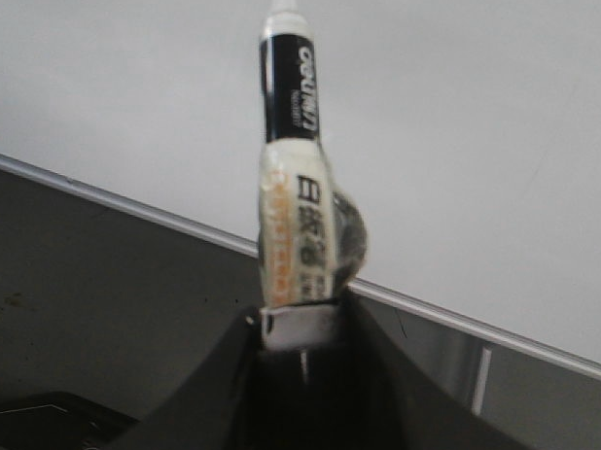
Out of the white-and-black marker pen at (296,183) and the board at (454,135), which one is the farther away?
Of the white-and-black marker pen at (296,183) and the board at (454,135), the one farther from the camera is the board.
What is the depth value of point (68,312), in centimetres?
The estimated depth of point (68,312) from the camera is 97.0 cm.
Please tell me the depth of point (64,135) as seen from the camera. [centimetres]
Point (64,135) appears at a camera distance of 41.0 cm.
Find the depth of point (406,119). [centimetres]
From where the picture was taken, point (406,119) is about 31.8 cm away.
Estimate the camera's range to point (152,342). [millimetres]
The distance from the camera to point (152,342) is 965 mm.
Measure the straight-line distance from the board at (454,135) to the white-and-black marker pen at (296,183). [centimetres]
The estimated distance from the white-and-black marker pen at (296,183) to the board at (454,135) is 23.5 cm.
